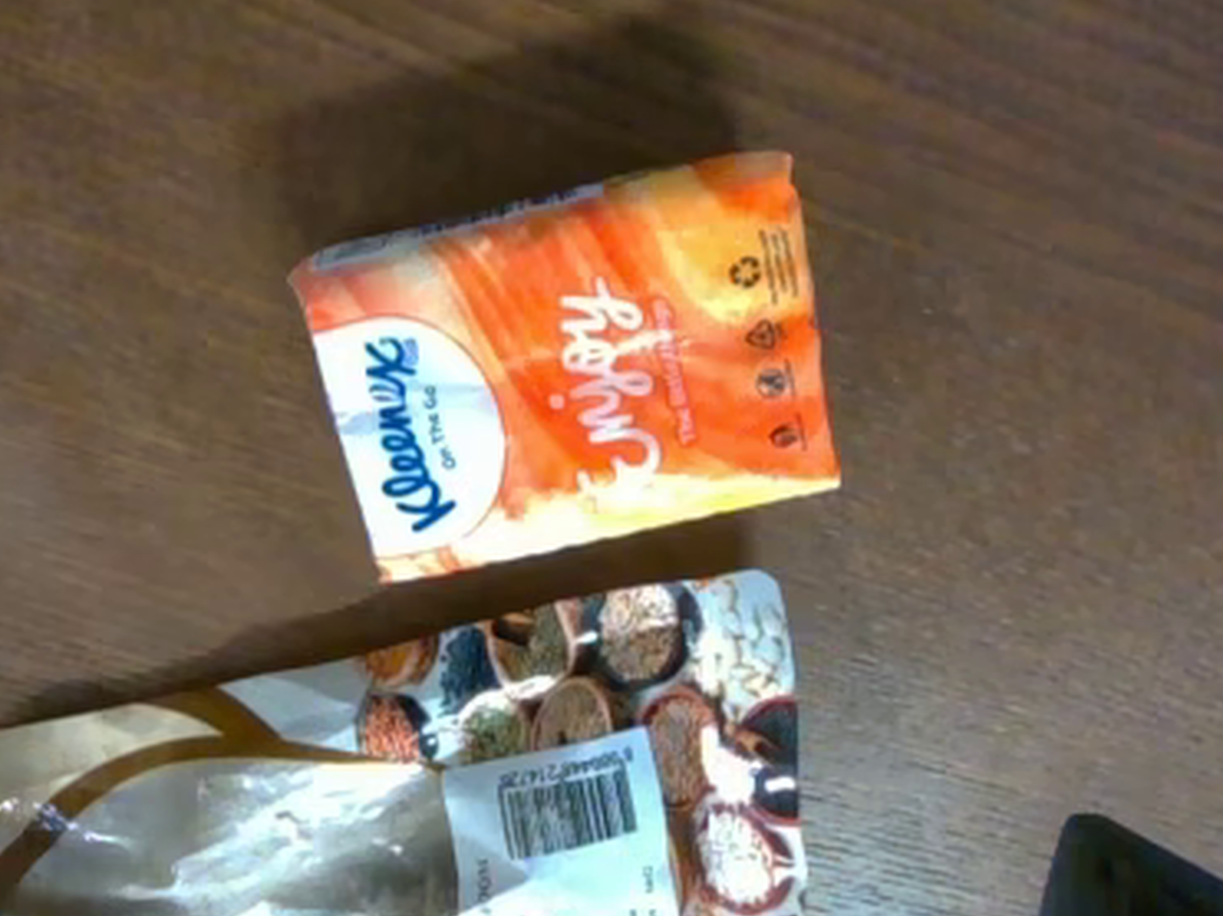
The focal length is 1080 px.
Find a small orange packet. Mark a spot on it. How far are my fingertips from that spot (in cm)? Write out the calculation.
Where the fingertips would meet: pixel (516, 882), depth ≈ 9.5 cm
Small orange packet: pixel (565, 341), depth ≈ 15.7 cm
Ahead = object depth - fingertip depth = 15.7 - 9.5 = 6.2 cm
Right of the fingertips ≈ 0.7 cm
Down from the fingertips ≈ -5.7 cm
Distance = sqrt(ahead^2 + right^2 + down^2) = sqrt(6.2^2 + 0.7^2 + (-5.7)^2) = 8.5 cm
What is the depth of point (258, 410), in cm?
19.1
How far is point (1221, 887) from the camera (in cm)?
7.8
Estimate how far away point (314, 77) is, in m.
0.175
